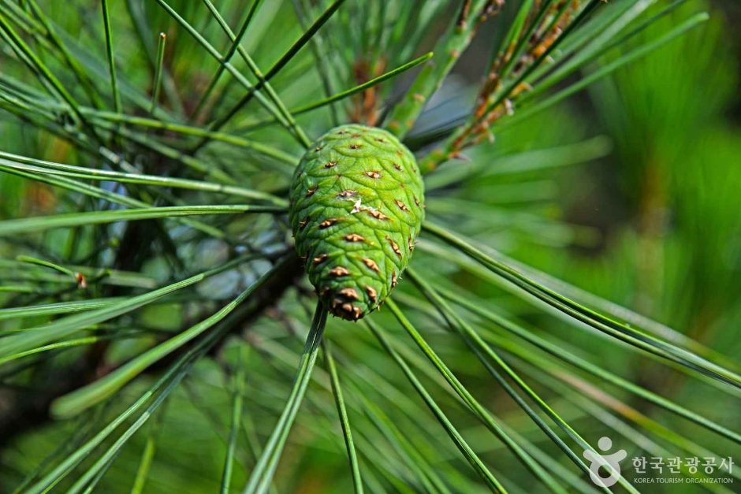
Q1. Before I go further, how long is the green pine cone?
(1) 4 cm (2) 2 cm
A1. 1

Q2. Looking at the picture, what's the actual width of the green pine cone?
(1) 3 cm (2) 11 cm (3) 6 cm
A2. 1

Q3. what is distance of the green pine cone to the camera
(1) 27 cm (2) 17 cm (3) 7 cm (4) 11 cm
A3. 2

